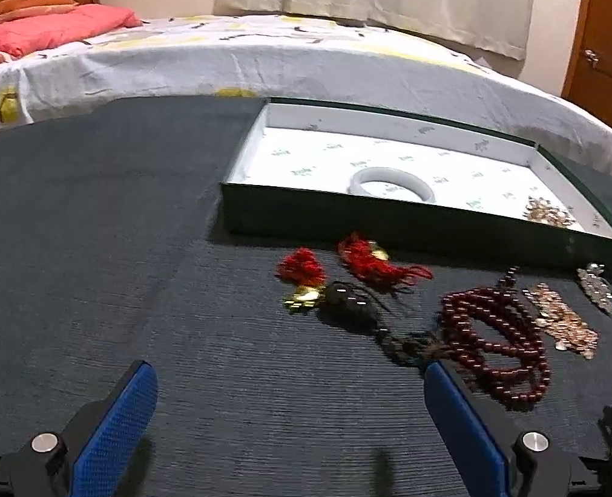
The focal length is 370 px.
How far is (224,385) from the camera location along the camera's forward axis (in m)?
0.144

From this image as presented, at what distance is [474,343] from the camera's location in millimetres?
166

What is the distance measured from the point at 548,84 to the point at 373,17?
1.128 metres

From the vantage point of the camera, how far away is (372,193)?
28.6 centimetres

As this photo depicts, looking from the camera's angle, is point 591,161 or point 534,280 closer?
point 534,280

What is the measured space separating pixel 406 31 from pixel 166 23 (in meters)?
1.173

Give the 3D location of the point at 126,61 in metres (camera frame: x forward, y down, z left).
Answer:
(0.582, -0.358, 0.333)

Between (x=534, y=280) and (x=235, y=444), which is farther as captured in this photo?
(x=534, y=280)

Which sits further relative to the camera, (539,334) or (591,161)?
(591,161)

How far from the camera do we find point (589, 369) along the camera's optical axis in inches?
6.34

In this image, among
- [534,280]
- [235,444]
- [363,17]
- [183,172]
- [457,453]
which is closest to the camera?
[457,453]

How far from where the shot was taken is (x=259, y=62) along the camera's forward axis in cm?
57.9

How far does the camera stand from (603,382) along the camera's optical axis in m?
0.153

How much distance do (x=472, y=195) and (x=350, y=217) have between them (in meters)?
0.155

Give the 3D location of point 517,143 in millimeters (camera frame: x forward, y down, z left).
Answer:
(382, -127, -253)

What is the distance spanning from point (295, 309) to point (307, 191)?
0.219 ft

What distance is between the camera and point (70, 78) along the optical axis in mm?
587

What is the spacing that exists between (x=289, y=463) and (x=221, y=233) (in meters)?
0.146

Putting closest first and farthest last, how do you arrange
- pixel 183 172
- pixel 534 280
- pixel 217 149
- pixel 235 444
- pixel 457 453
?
1. pixel 457 453
2. pixel 235 444
3. pixel 534 280
4. pixel 183 172
5. pixel 217 149

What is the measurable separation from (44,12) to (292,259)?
58.67 inches

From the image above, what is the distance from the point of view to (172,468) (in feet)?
0.365

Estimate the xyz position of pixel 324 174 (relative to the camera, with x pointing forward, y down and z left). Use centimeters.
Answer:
(30.4, -6.1, -1.6)

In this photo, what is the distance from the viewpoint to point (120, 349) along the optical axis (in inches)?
5.92
